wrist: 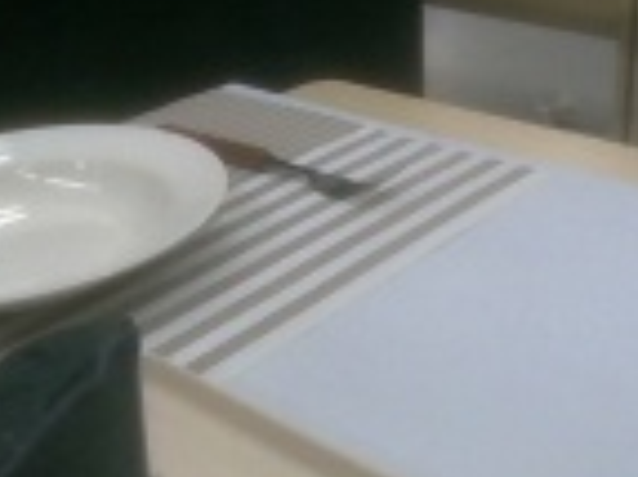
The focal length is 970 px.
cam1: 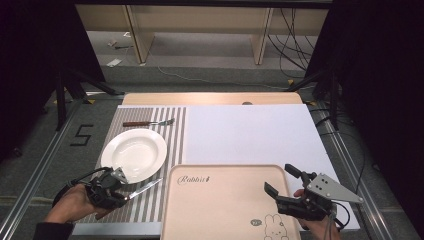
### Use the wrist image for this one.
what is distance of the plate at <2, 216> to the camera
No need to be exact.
0.55 m

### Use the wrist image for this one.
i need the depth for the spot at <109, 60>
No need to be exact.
0.75 m

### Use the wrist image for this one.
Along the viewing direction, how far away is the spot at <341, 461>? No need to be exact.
0.34 m

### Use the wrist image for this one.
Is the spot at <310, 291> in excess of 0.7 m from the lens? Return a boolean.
False

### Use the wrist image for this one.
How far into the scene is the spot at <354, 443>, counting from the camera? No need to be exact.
0.37 m

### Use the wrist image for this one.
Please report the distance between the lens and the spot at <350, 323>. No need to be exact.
0.45 m

